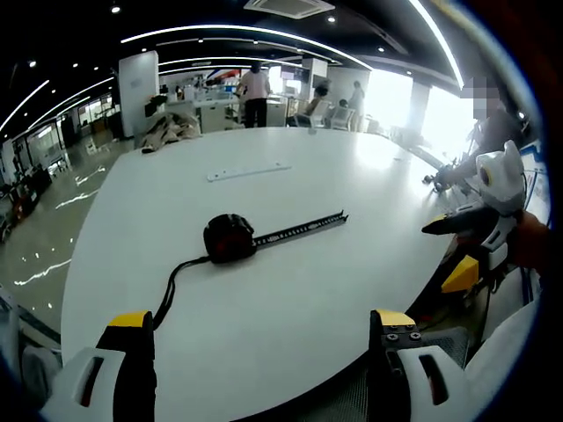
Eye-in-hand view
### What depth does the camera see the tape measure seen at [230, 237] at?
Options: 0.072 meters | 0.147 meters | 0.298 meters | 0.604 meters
0.298 meters

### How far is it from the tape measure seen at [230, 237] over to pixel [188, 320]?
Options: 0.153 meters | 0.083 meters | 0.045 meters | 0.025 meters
0.153 meters

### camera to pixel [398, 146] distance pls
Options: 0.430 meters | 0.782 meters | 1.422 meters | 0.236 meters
1.422 meters

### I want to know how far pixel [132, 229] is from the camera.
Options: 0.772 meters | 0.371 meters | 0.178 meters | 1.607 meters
0.371 meters

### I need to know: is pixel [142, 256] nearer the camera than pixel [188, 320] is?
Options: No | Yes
No

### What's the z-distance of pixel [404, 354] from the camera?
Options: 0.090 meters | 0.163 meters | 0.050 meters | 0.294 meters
0.050 meters

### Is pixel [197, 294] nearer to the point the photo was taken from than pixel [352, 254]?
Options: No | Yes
Yes

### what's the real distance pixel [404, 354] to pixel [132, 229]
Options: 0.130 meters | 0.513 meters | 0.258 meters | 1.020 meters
0.513 meters

